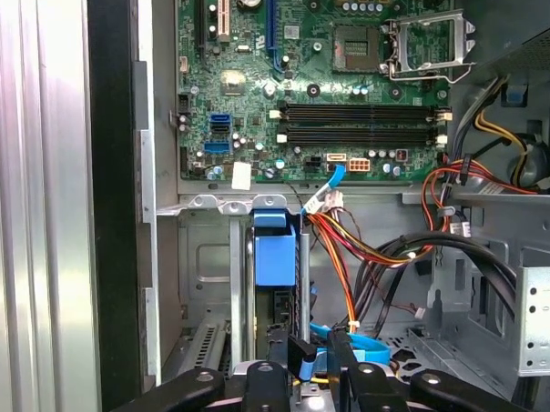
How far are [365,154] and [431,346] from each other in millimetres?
186

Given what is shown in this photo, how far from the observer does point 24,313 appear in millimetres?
339

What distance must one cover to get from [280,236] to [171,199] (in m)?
0.15

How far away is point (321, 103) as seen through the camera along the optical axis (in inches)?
12.83

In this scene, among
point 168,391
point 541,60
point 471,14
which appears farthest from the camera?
point 471,14

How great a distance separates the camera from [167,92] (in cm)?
29.0

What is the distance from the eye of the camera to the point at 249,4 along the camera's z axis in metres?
0.32

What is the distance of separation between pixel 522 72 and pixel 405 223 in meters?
0.16

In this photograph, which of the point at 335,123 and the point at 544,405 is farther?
the point at 335,123

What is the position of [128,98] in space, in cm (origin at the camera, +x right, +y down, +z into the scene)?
(-6.7, -4.9, 16.5)

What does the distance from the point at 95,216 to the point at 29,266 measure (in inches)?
9.13

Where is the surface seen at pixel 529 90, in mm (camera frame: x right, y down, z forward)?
(247, -112, 344)

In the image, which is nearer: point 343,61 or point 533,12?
point 533,12

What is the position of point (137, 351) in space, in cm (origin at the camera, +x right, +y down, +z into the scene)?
(-6.6, 7.0, 17.2)

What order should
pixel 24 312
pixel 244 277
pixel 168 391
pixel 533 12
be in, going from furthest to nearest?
pixel 24 312, pixel 533 12, pixel 244 277, pixel 168 391

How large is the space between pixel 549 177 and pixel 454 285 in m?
0.15

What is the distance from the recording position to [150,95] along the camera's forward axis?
17.3cm

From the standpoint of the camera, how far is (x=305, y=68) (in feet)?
1.06

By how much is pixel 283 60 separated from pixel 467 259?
0.23 meters

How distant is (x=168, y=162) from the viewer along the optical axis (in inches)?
11.59

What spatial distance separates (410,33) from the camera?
12.77 inches

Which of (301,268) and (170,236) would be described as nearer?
(301,268)

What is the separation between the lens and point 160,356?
0.18 m
